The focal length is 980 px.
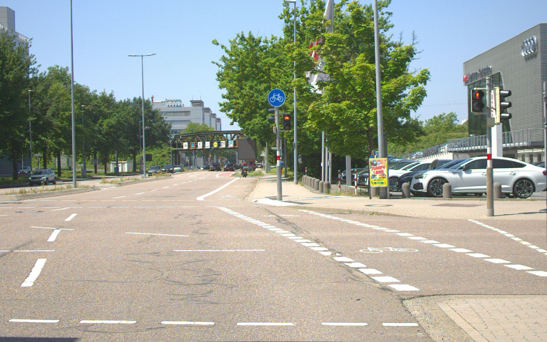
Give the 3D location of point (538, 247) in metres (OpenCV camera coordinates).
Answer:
(4.17, 1.24, 15.27)

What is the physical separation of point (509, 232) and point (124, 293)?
964 centimetres

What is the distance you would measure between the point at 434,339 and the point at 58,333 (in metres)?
3.14

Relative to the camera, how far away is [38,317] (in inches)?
357

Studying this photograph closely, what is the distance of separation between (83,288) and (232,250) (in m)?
4.22

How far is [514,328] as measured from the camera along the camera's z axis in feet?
27.2

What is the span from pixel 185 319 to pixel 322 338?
1.48 meters

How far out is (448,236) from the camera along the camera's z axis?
1727cm

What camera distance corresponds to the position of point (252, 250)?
49.0 feet

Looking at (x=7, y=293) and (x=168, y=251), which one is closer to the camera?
(x=7, y=293)

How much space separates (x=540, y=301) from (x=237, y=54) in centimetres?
5837

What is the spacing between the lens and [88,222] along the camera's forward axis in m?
22.0

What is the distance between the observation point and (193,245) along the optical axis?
15950mm

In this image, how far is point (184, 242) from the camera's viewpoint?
16.5m

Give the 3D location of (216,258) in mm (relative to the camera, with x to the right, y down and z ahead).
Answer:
(-788, 1288, 13933)

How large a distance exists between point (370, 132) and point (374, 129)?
9.67 feet

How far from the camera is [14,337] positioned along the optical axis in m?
7.94

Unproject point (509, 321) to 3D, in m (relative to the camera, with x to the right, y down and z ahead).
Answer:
(2.10, 1.35, 8.62)

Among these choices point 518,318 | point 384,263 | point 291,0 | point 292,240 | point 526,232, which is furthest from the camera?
point 291,0

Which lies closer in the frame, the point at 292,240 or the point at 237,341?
the point at 237,341

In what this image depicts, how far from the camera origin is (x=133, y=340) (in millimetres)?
7844

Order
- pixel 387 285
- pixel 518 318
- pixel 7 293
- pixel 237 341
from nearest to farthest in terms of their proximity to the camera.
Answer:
1. pixel 237 341
2. pixel 518 318
3. pixel 7 293
4. pixel 387 285

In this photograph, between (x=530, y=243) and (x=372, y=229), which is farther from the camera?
(x=372, y=229)
